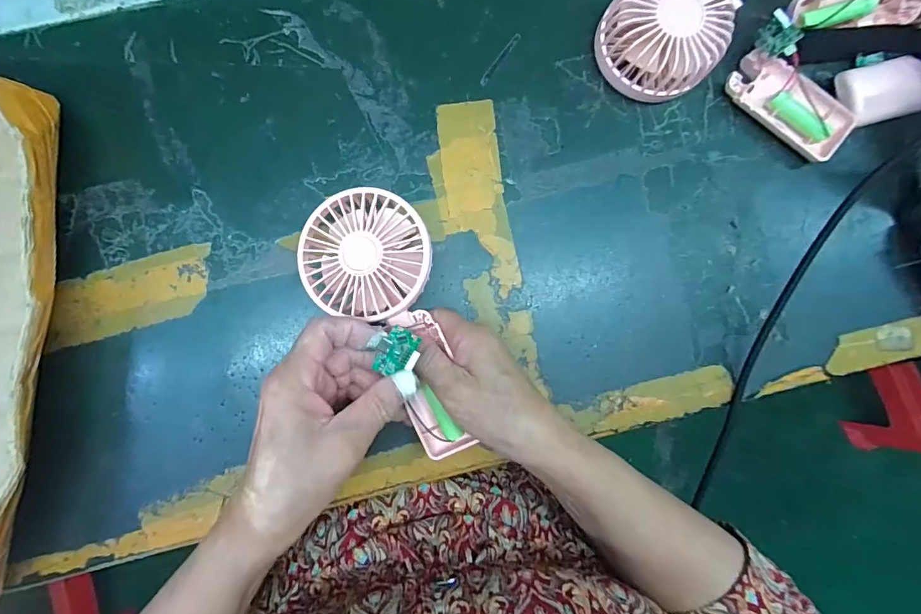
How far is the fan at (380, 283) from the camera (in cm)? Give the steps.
Opposite edges: (368, 187), (430, 459)
Real size ~ 17.9 cm
Size in pixels = sqrt((430 - 368)**2 + (459 - 187)**2) = 279 px
Focal length ~ 450 px
Distance = focal length * real size / size in pixels = 450 * 17.9 / 279 = 28.9 cm
